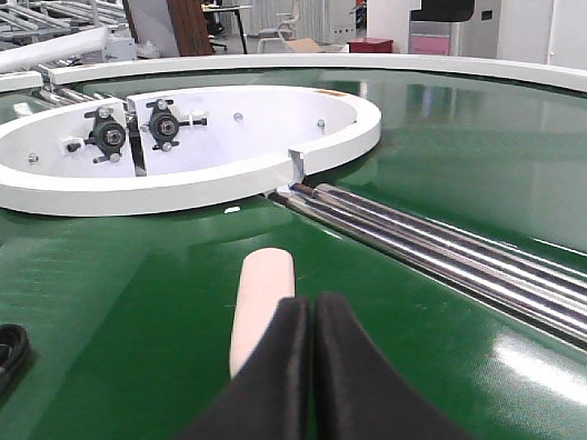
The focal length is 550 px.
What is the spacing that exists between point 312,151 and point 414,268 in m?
0.262

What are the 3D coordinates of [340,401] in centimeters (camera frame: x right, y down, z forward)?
(0.7, 2.7, 8.2)

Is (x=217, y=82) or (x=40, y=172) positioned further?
(x=217, y=82)

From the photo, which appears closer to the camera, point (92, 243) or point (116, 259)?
point (116, 259)

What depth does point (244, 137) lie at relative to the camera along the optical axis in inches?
45.86

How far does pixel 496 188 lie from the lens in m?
0.671

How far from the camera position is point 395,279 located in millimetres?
481

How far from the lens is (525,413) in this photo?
336mm

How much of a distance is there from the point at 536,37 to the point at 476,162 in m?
3.118

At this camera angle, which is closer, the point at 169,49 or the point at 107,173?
the point at 107,173

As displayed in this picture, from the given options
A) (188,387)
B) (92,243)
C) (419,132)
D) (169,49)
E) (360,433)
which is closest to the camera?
(360,433)

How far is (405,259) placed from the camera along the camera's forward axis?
517 mm

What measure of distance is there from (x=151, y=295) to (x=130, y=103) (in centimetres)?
70.8

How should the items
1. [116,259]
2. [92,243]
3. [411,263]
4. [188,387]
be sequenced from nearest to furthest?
[188,387] → [411,263] → [116,259] → [92,243]

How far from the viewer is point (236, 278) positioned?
19.63 inches

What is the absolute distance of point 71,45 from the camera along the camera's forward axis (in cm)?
186.8

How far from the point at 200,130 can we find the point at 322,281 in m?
0.750

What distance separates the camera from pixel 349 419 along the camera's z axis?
77 mm

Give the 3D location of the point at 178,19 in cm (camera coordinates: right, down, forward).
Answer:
(-42.1, -73.7, 199.8)

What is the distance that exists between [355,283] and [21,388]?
10.36 inches

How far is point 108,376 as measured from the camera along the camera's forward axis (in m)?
0.388

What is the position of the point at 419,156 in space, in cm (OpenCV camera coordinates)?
(18.8, -9.5, 80.5)

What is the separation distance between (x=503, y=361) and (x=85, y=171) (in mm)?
862
